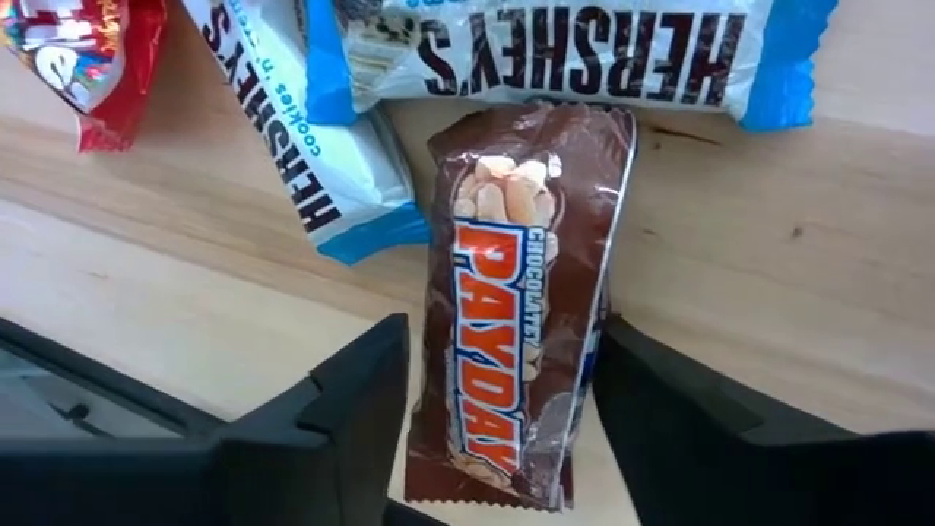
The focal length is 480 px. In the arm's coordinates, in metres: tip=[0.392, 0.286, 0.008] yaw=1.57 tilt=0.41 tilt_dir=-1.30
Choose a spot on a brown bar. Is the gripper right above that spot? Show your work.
Brown bar: at (510, 306)
Where the gripper would land: (510, 339)
Error right in the picture ≈ 0.004 m
Error up in the picture ≈ 0.019 m
Picture right, in the arm's axes = (cos(yaw), sin(yaw)) = (cos(1.57), sin(1.57)) = (0.001, 1.000)
Picture up, in the arm's axes = (-sin(yaw), cos(yaw)) = (-1.000, 0.001)
Move = error right × picture right + error up × picture up = 0.004 × (0.001, 1.000) + 0.019 × (-1.000, 0.001) = (-0.019, 0.004) m
Target = tip + move = (0.392, 0.286) + (-0.019, 0.004) = (0.373, 0.290) m
Length of the move = √((-0.019)² + 0.004²) = 0.019 m
Lined up (within 0.02 m)? 0.019 < 0.02, so yes
